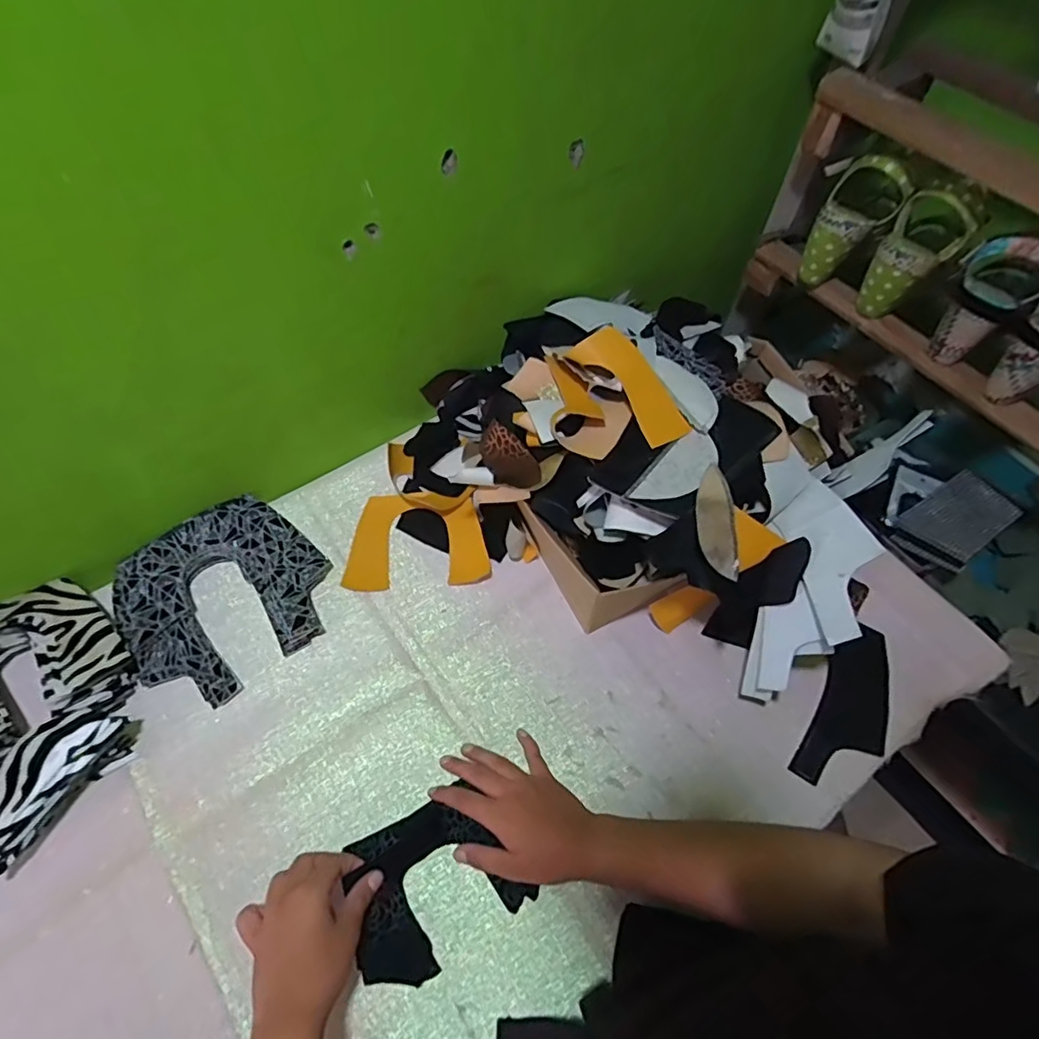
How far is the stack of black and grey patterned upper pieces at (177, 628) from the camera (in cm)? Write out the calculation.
Opposite edges: (140, 683), (322, 553)
Physical size across the view ≈ 23.1 cm
Apparent size = √((322 - 140)² + (683 - 553)²) = 224 px
Focal length ≈ 580 px
Distance from the camera = focal length · physical size / apparent size = 580 · 23.1 / 224 = 59.8 cm
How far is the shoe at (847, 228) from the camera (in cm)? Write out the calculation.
Opposite edges: (796, 281), (907, 170)
Physical size across the view ≈ 18.7 cm
Apparent size = √((907 - 796)² + (281 - 170)²) = 157 px
Distance from the camera = focal length · physical size / apparent size = 580 · 18.7 / 157 = 69.1 cm
